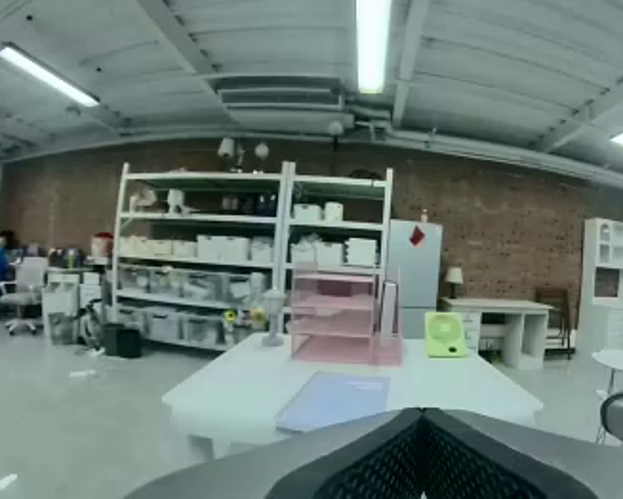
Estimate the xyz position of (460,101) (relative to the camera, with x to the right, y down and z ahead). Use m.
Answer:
(1.459, -1.622, 2.596)

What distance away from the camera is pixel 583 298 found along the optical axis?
8.346 feet

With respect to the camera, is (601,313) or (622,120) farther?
(601,313)

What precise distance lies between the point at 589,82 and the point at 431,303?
2.635 m

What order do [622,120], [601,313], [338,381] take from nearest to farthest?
[338,381] < [622,120] < [601,313]

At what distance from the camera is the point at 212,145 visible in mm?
3811

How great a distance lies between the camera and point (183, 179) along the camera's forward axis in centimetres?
320.4

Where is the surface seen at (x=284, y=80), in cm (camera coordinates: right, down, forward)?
(-34.9, -168.5, 282.2)

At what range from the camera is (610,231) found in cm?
234.9

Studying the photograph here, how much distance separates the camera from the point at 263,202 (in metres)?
2.975

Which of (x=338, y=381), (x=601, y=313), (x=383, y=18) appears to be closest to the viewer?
(x=338, y=381)

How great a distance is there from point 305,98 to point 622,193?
449.9cm

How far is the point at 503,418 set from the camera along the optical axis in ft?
1.389

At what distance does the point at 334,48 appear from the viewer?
231.3 centimetres

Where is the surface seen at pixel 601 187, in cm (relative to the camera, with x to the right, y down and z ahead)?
(390.3, -98.4, 263.1)

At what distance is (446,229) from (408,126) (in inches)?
56.63

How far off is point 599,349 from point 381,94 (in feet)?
12.920

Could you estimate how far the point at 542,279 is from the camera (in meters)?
2.796

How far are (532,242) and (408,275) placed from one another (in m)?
1.827

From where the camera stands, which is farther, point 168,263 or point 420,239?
point 168,263

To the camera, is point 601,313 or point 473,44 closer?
point 473,44

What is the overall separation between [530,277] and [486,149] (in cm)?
170.1

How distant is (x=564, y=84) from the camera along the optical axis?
5.750 ft
